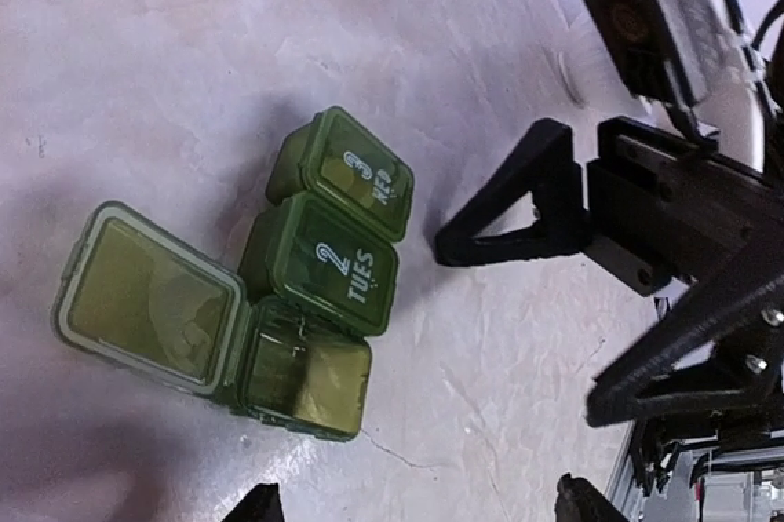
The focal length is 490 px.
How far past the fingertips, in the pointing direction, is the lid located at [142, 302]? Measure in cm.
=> 1.0 cm
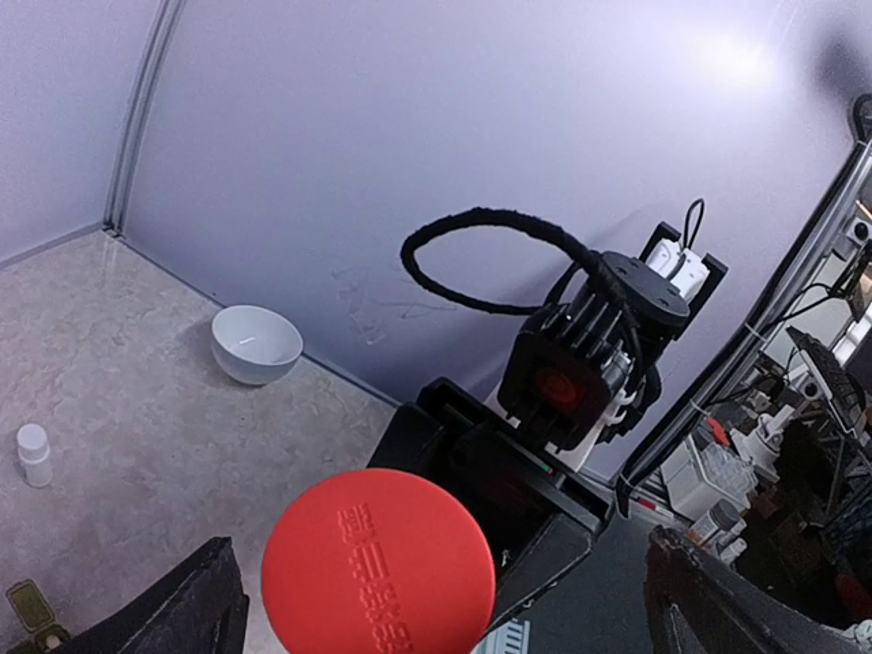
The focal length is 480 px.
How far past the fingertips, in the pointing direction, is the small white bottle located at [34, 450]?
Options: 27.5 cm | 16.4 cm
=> 16.4 cm
